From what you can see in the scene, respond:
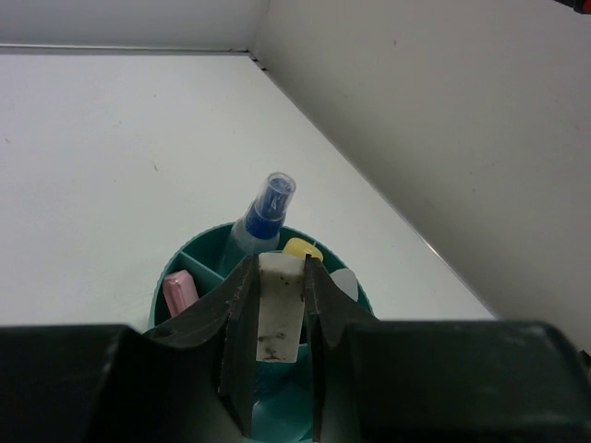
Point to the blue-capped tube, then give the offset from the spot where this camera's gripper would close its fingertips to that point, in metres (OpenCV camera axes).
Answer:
[266, 208], offset (-0.013, -0.027, 0.066)

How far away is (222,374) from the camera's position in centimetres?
7.8

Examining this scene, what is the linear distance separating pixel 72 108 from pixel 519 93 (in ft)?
1.697

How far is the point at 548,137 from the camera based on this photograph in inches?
16.47

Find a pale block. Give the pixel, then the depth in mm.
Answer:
(279, 318), 155 mm

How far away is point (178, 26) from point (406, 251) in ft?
1.666

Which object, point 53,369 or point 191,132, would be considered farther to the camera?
point 191,132

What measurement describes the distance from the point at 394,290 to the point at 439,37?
334 millimetres

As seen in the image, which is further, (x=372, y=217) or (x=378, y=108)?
(x=378, y=108)

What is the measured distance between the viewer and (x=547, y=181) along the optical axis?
431 millimetres

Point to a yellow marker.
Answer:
(302,250)

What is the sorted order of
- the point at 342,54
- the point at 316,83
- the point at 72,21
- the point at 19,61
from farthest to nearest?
the point at 316,83 → the point at 342,54 → the point at 72,21 → the point at 19,61

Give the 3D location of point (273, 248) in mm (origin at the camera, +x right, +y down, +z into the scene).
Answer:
(-17, 18, 241)

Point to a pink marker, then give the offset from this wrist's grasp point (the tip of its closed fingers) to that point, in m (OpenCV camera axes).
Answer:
[177,292], offset (-0.066, 0.023, 0.067)

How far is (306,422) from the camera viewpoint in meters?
0.245

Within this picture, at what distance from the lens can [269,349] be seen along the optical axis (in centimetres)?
15.8

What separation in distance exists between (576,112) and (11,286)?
56.0 cm

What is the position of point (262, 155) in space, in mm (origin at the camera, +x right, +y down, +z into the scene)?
(-48, -88, 477)

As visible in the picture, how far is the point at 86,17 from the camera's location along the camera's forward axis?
49.9 cm

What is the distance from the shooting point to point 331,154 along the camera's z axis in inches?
21.32

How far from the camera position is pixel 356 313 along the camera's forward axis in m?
0.089
